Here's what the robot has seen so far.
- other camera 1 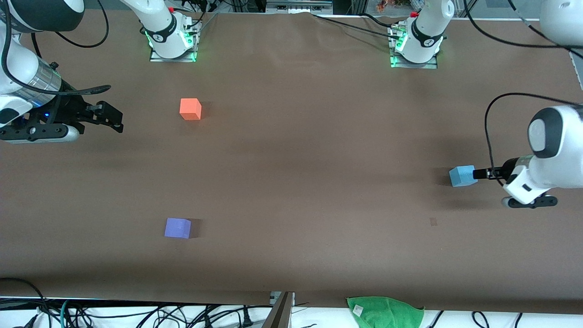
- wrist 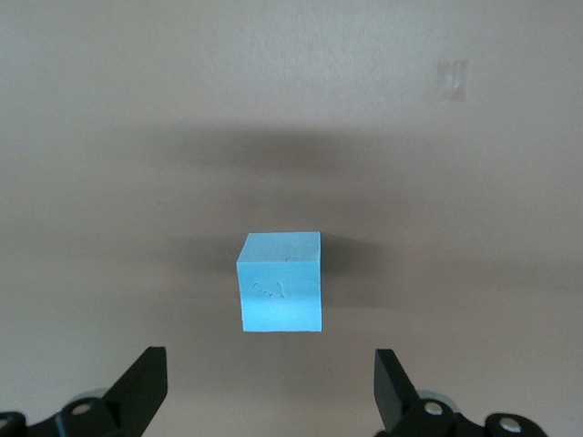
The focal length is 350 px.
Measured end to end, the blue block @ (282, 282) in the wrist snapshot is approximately 3.2 inches.
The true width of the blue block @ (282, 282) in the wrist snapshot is 2.2 inches.
